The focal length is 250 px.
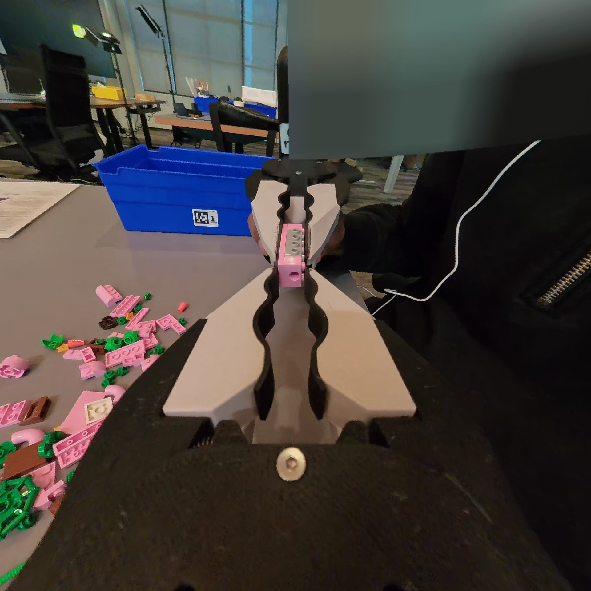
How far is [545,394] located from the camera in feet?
0.525

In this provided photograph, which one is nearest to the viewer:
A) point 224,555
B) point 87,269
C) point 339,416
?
point 224,555

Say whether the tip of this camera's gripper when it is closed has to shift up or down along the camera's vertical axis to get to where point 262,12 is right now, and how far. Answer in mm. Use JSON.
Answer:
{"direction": "up", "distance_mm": 5672}

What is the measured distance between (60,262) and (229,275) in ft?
0.725

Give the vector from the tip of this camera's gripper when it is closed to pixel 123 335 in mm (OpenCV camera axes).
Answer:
(-169, 53, 91)

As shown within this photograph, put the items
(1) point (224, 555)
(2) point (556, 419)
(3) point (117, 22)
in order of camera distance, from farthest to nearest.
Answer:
(3) point (117, 22) → (2) point (556, 419) → (1) point (224, 555)

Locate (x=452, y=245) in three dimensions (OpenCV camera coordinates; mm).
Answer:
(160, -51, 252)

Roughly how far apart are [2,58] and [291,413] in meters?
5.063

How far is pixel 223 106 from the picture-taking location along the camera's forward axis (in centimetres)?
136.6

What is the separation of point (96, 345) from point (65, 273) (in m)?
0.158

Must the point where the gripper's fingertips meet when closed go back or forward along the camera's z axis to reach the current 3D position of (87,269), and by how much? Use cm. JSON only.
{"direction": "forward", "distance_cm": 17.2}

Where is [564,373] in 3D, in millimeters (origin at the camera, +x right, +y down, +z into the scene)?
(167, 49, 154)

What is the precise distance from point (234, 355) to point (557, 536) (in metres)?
0.200

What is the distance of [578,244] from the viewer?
0.501 ft

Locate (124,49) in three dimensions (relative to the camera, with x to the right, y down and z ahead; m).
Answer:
(-3.408, -4.890, 4.933)

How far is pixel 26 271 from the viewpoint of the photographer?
0.309 m

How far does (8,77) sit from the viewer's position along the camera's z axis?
9.057ft

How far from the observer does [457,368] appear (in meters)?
0.209

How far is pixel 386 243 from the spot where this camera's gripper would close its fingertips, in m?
0.284

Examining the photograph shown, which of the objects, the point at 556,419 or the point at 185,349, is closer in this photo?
the point at 185,349

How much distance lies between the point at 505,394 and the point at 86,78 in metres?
2.657

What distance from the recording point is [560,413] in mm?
150

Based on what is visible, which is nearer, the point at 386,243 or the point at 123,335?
the point at 123,335

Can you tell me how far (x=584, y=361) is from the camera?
0.147m

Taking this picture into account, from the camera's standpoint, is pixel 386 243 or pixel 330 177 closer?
pixel 330 177

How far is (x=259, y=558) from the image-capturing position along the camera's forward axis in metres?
0.039

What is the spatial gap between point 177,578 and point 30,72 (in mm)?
4761
